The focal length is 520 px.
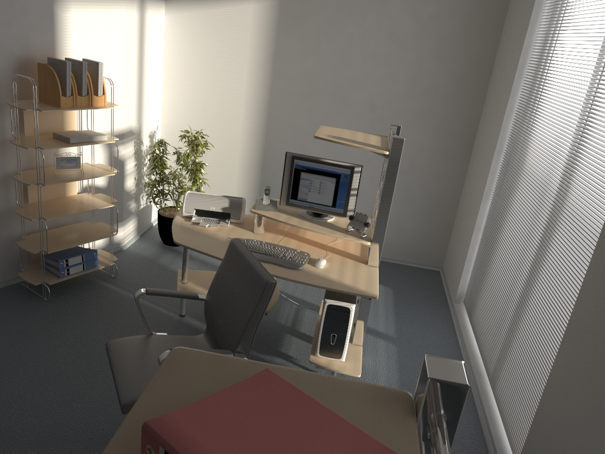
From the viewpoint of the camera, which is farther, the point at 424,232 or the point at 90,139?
the point at 424,232

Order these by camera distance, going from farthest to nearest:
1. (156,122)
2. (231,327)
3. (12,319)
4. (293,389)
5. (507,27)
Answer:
(156,122), (507,27), (12,319), (231,327), (293,389)

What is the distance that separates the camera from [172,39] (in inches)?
192

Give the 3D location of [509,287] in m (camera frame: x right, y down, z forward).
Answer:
(1.32, 0.39, 3.35)

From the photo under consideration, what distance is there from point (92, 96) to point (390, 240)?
9.95 feet

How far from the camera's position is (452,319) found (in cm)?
435

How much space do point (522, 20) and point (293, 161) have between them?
2.08 m

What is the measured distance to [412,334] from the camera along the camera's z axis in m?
4.05

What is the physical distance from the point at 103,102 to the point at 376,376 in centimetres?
269

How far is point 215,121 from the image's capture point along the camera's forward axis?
5091mm

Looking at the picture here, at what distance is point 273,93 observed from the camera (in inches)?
194

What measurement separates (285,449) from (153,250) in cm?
429

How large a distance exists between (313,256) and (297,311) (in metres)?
0.92

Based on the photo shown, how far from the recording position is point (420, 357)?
377cm

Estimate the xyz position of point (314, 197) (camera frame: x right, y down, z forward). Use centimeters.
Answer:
(8, -20, 352)

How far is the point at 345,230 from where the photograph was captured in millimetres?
3433

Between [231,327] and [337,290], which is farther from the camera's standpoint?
[337,290]

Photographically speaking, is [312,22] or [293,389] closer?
[293,389]

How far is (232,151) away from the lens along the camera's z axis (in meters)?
5.17

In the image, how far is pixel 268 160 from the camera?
515 centimetres

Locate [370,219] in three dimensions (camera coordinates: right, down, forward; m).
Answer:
(0.49, -0.06, 3.73)

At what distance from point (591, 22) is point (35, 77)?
3618 millimetres

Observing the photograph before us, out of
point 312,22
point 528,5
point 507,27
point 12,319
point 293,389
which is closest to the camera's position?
point 293,389
